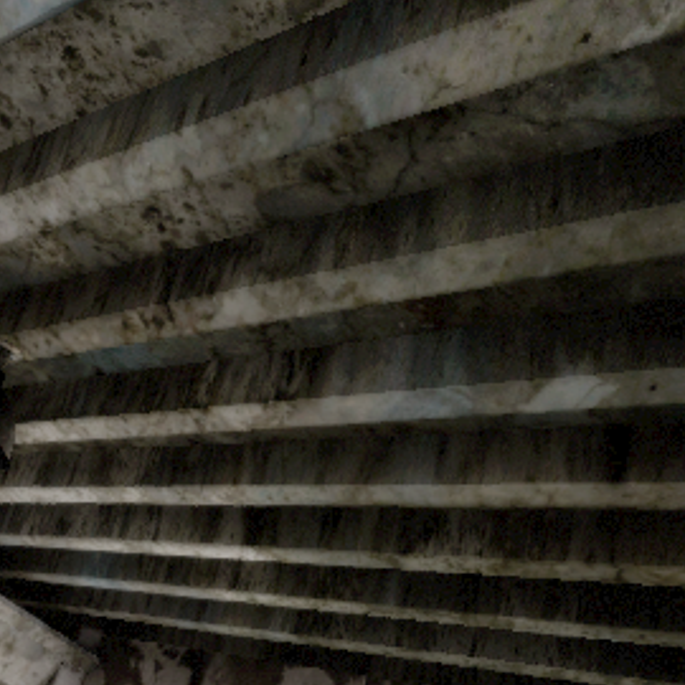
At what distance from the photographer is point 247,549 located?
3885 mm

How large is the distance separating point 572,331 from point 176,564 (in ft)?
10.5

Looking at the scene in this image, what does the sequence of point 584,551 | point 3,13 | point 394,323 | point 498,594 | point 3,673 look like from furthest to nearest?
point 3,673, point 498,594, point 584,551, point 394,323, point 3,13

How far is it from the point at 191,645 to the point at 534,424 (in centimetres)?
386

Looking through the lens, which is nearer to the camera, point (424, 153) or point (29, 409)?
point (424, 153)

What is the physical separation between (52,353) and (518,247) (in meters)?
1.80

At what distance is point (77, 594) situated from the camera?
19.0 ft

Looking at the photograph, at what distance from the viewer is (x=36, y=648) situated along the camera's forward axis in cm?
572

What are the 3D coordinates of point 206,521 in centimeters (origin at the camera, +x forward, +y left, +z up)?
(403, 68, -85)

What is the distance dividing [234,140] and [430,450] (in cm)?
148

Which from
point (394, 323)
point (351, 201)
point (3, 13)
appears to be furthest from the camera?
point (394, 323)

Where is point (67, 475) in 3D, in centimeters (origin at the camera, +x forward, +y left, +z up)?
(395, 136, -63)

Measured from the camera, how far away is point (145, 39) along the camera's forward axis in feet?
6.06

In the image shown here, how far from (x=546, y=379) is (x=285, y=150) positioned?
37.4 inches

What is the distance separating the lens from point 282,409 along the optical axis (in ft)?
9.01

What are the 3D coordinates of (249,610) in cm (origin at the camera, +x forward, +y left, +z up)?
(494, 57, -155)

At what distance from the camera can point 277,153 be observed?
5.95ft

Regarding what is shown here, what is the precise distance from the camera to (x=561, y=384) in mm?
2229

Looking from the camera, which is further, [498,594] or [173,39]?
[498,594]

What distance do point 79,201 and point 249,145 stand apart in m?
0.60

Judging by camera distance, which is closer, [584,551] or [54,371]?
[584,551]

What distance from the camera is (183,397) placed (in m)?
2.97

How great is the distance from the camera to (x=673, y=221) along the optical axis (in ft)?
5.56
